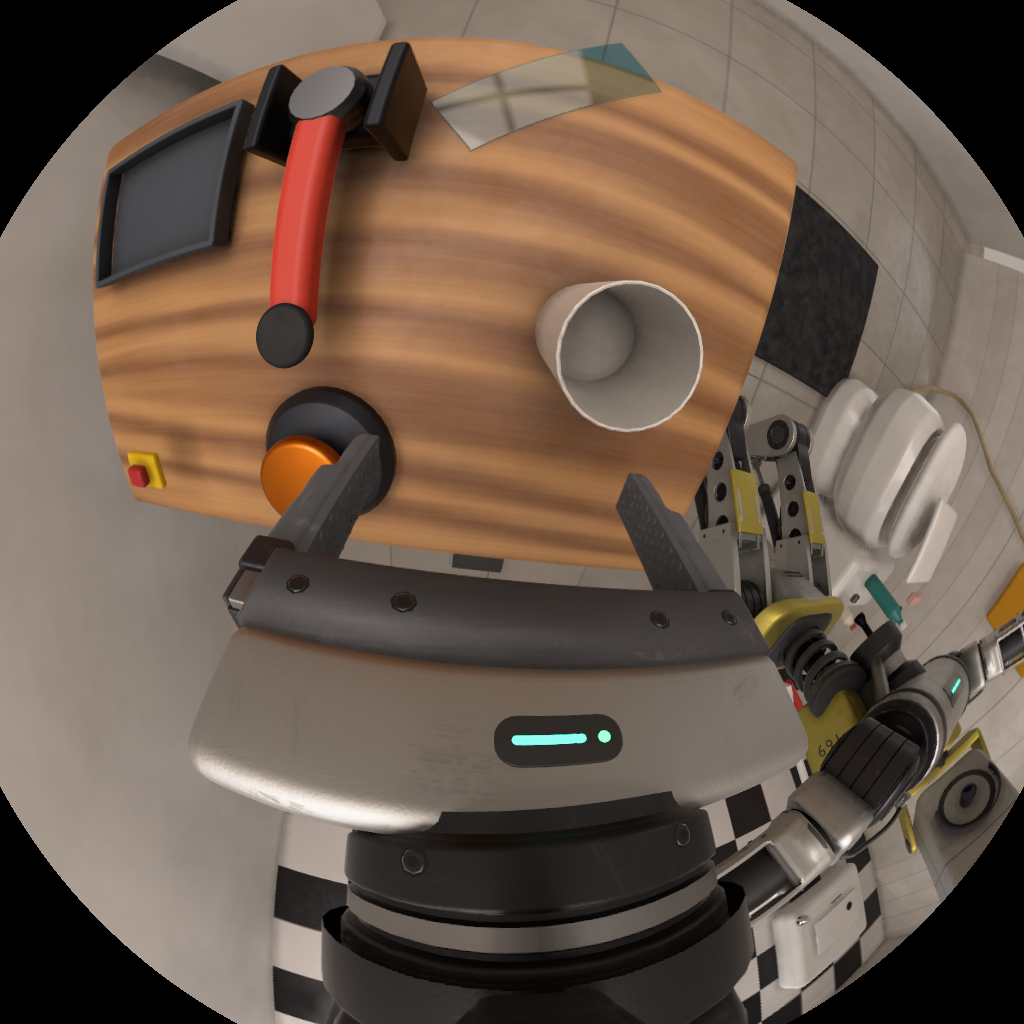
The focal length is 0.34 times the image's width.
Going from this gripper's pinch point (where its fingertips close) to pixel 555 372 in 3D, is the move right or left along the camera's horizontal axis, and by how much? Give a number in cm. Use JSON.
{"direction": "right", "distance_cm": 2.2}

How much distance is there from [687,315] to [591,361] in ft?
0.304

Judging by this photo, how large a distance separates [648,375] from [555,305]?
0.213 feet

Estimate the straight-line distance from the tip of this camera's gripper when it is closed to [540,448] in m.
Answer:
0.102

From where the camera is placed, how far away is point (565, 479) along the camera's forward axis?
0.264 meters

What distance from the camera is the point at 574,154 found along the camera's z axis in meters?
0.128

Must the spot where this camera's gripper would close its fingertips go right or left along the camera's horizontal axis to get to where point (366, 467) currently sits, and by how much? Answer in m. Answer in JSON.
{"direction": "left", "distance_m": 0.053}

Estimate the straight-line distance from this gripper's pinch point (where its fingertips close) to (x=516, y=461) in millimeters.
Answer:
103

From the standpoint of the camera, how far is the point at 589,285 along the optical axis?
0.134 meters

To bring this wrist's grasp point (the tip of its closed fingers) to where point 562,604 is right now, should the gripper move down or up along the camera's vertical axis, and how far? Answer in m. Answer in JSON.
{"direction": "down", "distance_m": 0.035}

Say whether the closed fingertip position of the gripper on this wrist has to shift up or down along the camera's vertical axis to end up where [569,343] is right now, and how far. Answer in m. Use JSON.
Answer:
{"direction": "up", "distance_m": 0.089}

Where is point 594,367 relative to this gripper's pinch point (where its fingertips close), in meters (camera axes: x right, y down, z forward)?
(0.057, -0.077, 0.059)

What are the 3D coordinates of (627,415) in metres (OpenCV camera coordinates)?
(0.057, -0.048, 0.163)

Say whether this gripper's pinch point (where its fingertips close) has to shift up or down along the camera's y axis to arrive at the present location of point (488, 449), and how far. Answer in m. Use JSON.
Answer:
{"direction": "up", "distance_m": 0.027}

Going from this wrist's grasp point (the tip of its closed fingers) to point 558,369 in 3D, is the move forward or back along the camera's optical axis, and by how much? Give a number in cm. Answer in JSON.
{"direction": "back", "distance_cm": 1.9}

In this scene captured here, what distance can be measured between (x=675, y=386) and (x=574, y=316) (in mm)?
82

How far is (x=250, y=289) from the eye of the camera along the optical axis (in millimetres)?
158

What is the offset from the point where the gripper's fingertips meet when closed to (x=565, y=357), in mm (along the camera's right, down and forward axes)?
(37, -81, 55)

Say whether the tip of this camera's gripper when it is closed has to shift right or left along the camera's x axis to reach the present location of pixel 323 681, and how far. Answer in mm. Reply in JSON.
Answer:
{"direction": "left", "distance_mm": 25}

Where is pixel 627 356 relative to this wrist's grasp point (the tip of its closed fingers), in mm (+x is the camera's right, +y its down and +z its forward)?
(79, -85, 54)
